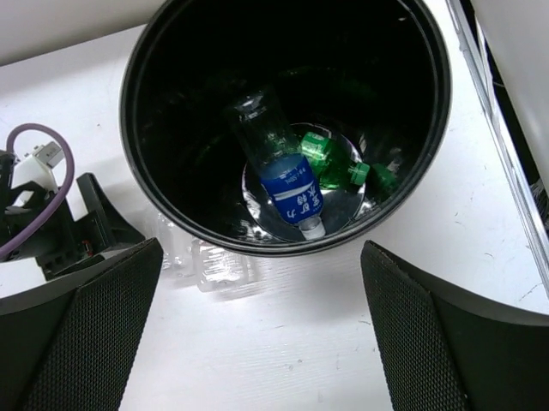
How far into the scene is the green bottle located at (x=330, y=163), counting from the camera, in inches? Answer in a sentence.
The distance between the lens and the green bottle located at (x=330, y=163) is 17.9 in.
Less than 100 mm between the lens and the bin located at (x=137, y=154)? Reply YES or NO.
NO.
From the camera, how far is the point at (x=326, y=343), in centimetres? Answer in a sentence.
The point at (x=326, y=343) is at a depth of 45.6 cm.
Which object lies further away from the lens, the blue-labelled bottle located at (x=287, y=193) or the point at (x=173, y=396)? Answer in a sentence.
Out of the blue-labelled bottle located at (x=287, y=193) and the point at (x=173, y=396), the one further from the camera is the point at (x=173, y=396).
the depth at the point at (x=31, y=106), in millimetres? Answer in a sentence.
Relative to the camera, the point at (x=31, y=106) sits at a depth of 595 mm.
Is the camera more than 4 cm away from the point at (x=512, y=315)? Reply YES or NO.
YES.
